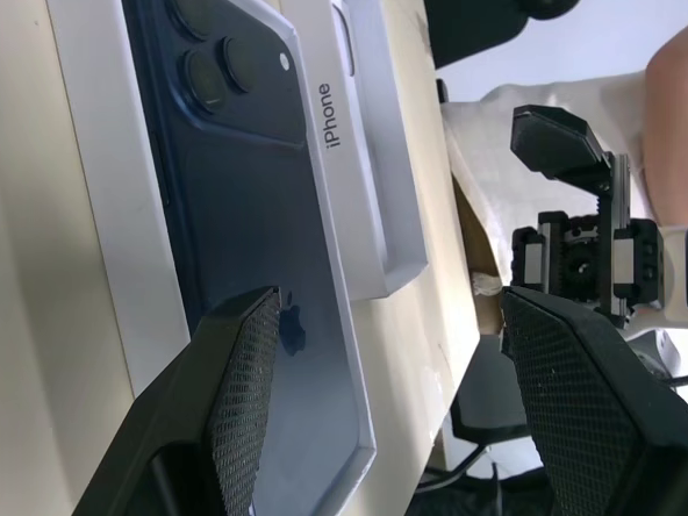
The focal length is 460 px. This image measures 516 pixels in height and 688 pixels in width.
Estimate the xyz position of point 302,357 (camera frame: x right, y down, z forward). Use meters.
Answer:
(-0.013, 0.032, 0.149)

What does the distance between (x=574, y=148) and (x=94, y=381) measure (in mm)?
194

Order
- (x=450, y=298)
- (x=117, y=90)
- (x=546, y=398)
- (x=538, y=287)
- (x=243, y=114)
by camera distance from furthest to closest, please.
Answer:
1. (x=450, y=298)
2. (x=538, y=287)
3. (x=243, y=114)
4. (x=117, y=90)
5. (x=546, y=398)

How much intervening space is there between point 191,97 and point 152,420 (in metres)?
0.084

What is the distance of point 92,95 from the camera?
10.8cm

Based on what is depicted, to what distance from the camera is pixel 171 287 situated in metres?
0.105

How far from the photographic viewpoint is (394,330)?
0.304 metres

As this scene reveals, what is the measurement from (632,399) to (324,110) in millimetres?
198

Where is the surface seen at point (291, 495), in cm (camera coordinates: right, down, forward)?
(-1.5, 6.8, 13.1)

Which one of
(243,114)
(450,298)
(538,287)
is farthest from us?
(450,298)

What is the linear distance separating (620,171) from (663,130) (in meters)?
0.418

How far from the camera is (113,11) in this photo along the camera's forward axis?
0.103 metres

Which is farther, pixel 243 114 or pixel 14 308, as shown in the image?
pixel 243 114

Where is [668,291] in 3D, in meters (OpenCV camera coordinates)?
(0.143, 0.015, 0.197)

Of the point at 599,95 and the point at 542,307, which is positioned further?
the point at 599,95

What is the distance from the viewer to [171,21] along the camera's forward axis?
0.376 feet

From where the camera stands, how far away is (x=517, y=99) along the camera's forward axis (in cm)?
61.0

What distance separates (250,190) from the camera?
0.136 metres

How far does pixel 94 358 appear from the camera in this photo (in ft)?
0.349

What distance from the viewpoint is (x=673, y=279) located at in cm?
19.6

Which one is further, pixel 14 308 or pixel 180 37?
pixel 180 37

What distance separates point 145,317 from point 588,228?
20.5 cm

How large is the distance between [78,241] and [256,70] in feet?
0.250
